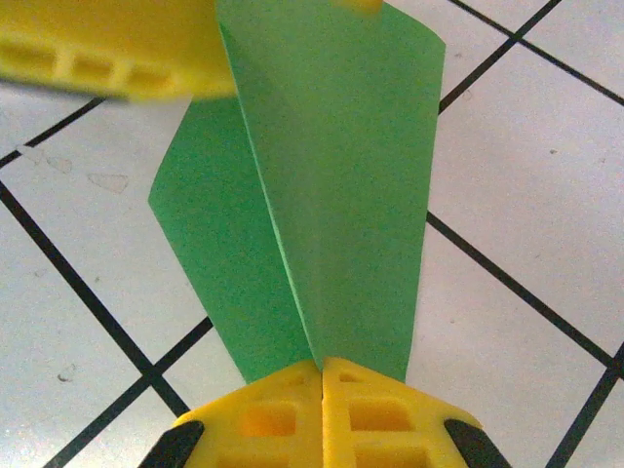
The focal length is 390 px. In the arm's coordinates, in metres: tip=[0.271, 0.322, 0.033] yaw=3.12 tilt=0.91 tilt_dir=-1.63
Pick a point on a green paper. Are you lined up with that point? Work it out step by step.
Green paper: at (347, 255)
Where the gripper would land, going straight down: (317, 388)
Gap right in the image ≈ 0.010 m
Gap up in the image ≈ 0.038 m
Image right, in the arm's axes = (cos(yaw), sin(yaw)) = (cos(3.12), sin(3.12)) = (-1.000, 0.022)
Image up, in the arm's axes = (-sin(yaw), cos(yaw)) = (-0.022, -1.000)
Move = gap right * image right + gap up * image up = 0.010 * (-1.000, 0.022) + 0.038 * (-0.022, -1.000) = (-0.011, -0.038) m
New position = tip + move = (0.271, 0.322) + (-0.011, -0.038) = (0.260, 0.284) m
Distance to move = sqrt((-0.011)^2 + (-0.038)^2) = 0.040 m
Lined up (within 0.02 m)? 0.040 >= 0.02, so no
